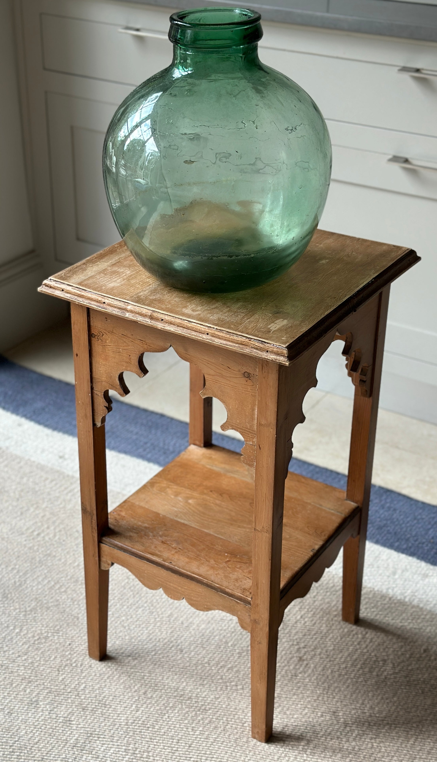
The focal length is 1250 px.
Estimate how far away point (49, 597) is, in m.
2.451
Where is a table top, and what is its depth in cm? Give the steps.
Location: (250, 309)
Edges: (43, 291), (417, 261)
Size in pixels = sqrt((417 - 43)^2 + (291 - 261)^2) = 375 px
Physical size ≈ 55.5 cm
Distance from the camera = focal length * physical size / size in pixels = 1250 * 55.5 / 375 = 185.0 cm
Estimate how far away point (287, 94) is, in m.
1.721
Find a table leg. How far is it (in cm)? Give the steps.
Location: (266, 543)
Edges: (259, 738), (272, 363)
Size in pixels = sqrt((272 - 259)^2 + (738 - 363)^2) = 375 px
Physical size ≈ 57.5 cm
Distance from the camera = focal length * physical size / size in pixels = 1250 * 57.5 / 375 = 191.7 cm
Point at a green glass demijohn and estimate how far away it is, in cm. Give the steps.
Location: (218, 161)
Edges: (215, 291), (218, 8)
Size in pixels = sqrt((218 - 215)^2 + (291 - 8)^2) = 283 px
Physical size ≈ 38.9 cm
Distance from the camera = focal length * physical size / size in pixels = 1250 * 38.9 / 283 = 171.8 cm
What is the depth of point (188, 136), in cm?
166.8
